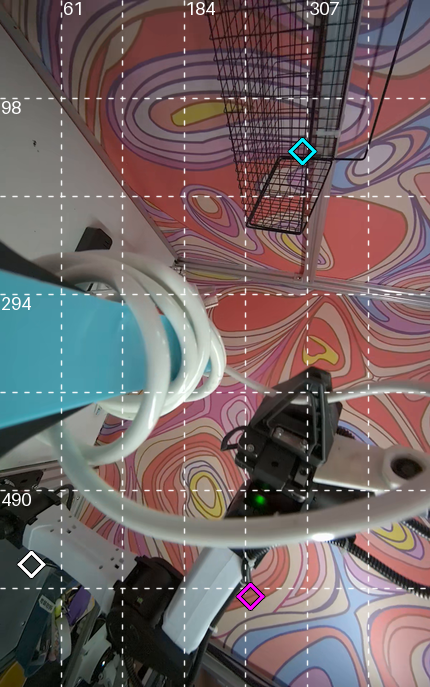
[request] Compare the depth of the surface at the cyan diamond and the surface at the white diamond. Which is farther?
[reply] the surface at the white diamond
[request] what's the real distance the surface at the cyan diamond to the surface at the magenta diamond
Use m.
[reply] 0.994m
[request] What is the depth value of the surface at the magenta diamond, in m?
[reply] 0.601m
